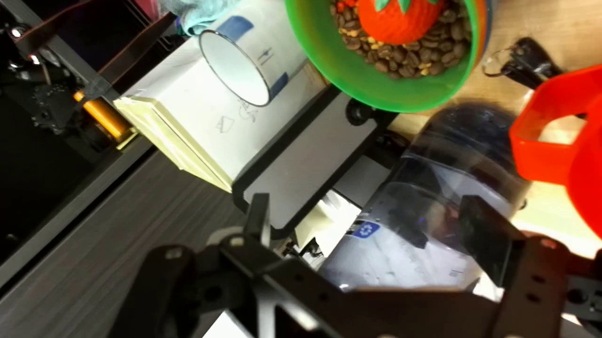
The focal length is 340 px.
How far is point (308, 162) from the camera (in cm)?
27.6
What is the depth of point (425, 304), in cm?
8.8
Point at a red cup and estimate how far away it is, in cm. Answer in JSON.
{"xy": [565, 165], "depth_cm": 15.8}
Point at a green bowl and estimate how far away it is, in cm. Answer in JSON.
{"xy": [406, 95], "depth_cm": 22.7}
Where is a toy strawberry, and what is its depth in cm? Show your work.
Position in the image: (398, 20)
Edges: (360, 22), (434, 22)
Apparent size = 434 - 360 = 74 px
Physical size ≈ 3.8 cm
Depth = focal length × physical size / apparent size = 340 × 3.8 / 74 = 17.5 cm
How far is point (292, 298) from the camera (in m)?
0.082
